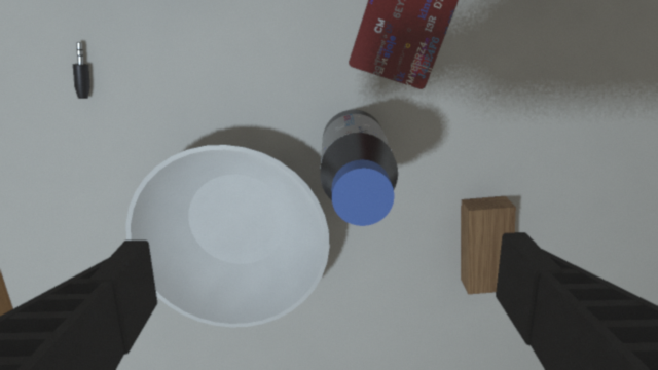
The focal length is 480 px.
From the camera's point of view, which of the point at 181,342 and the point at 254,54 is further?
the point at 181,342

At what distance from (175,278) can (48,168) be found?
119mm

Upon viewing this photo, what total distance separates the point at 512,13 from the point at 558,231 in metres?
0.16

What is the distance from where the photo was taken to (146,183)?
300 millimetres

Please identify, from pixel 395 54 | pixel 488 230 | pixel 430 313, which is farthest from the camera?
pixel 430 313

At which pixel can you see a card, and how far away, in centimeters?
(402, 39), 30.6 centimeters

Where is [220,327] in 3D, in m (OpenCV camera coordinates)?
(-0.088, 0.115, 0.384)

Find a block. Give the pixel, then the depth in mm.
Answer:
(483, 241), 333 mm

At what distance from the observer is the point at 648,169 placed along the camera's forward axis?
1.104 ft

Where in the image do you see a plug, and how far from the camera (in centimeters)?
(81, 74), 30.6 centimeters

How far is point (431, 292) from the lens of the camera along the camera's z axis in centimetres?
37.2

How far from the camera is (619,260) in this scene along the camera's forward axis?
0.36m

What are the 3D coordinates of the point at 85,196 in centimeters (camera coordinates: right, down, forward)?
(-17.6, 0.9, 34.5)

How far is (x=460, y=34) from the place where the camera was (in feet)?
1.00

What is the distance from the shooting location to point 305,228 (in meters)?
0.34

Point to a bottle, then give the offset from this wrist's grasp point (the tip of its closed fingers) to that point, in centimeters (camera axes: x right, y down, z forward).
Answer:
(358,168), offset (1.4, -3.1, 9.5)

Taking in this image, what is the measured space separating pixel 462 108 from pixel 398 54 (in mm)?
57

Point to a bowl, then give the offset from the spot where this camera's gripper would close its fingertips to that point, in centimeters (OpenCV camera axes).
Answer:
[229, 234], offset (-7.3, 1.4, 22.1)

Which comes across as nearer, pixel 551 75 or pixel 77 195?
pixel 551 75

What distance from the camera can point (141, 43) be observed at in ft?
1.01

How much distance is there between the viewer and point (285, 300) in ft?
1.11

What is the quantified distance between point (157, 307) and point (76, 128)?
0.15 m
